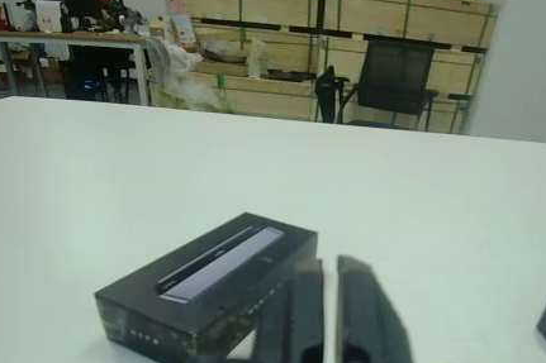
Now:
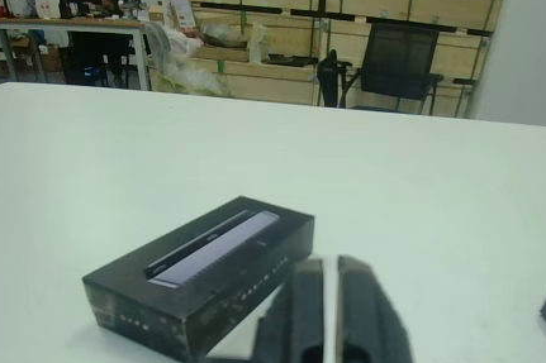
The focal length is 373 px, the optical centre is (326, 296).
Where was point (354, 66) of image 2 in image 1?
[351, 81]
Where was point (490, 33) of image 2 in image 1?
[485, 50]
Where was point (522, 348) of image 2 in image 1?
[520, 361]
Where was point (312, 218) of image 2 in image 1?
[315, 234]
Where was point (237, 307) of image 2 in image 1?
[244, 322]
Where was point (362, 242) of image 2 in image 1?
[363, 257]
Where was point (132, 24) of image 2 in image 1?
[133, 39]
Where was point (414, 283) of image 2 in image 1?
[415, 298]
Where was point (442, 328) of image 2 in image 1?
[443, 341]
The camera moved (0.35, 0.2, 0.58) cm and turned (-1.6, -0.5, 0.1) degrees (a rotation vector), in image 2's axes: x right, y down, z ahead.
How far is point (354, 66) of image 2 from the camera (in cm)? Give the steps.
Same point in image 1: (351, 81)
Lens distortion: small
With the camera's turn undone = (351, 81) rotated by (1.6, 0.5, -0.1) degrees = (354, 67)
Shift in y = 67 - 66 = 1 px, too small to triangulate
Depth ≈ 244.2 cm
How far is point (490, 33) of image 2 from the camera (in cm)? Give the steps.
Same point in image 1: (485, 50)
Lens distortion: small
With the camera's turn undone = (485, 50) rotated by (1.6, 0.5, -0.1) degrees = (492, 33)
Shift in x = 492 - 490 = 2 px, too small to triangulate
Depth ≈ 240.2 cm
